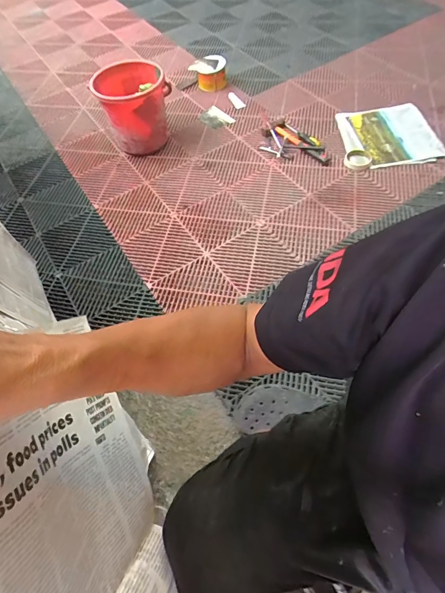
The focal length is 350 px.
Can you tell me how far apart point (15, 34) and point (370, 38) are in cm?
211.2

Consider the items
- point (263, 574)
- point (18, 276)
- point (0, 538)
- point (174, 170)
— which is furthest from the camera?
point (174, 170)

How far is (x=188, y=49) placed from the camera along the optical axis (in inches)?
71.79

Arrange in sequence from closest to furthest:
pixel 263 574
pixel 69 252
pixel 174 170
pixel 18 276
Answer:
pixel 263 574 < pixel 18 276 < pixel 69 252 < pixel 174 170

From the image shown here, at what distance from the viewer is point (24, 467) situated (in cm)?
27.1

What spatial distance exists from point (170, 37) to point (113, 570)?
2.154m

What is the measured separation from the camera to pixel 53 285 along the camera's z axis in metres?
1.012

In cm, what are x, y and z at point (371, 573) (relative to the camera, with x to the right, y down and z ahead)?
(17.8, 33.1, 41.5)

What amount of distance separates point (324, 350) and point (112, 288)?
2.691 feet

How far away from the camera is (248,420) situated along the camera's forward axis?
733 mm

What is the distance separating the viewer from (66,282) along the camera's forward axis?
101.6cm

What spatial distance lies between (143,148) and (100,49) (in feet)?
3.544

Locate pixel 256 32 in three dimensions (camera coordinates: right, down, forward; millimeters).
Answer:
(190, -1480, 1951)

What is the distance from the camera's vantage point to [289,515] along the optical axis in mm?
372

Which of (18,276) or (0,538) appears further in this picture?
(18,276)

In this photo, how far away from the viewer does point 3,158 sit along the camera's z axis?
137.3cm

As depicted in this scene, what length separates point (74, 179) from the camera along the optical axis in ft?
4.185

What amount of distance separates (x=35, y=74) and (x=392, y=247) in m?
2.040

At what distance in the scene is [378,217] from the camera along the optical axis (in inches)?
42.67

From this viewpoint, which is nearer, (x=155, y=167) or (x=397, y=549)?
(x=397, y=549)

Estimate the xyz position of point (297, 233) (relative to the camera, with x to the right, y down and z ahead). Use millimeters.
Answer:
(227, -191, 1054)

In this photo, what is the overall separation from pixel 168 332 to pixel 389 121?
4.716ft

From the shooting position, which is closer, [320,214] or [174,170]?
[320,214]
